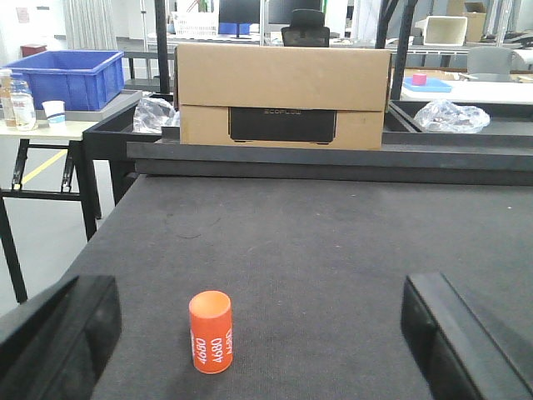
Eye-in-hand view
The longest visible dimension of the orange cylinder at (210, 307) is 9 cm.
The orange cylinder at (210, 307) is approximately 4 cm in width.
The orange cylinder at (210, 307) is at a depth of 44 cm.
